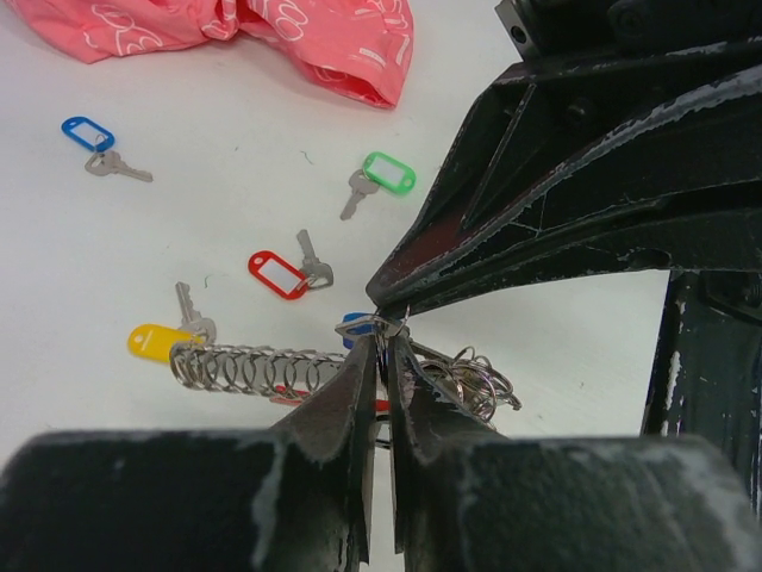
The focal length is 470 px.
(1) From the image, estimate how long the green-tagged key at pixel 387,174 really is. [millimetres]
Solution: 47
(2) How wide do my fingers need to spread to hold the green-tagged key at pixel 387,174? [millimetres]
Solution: 24
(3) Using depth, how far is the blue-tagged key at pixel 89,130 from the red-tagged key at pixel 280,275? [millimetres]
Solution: 208
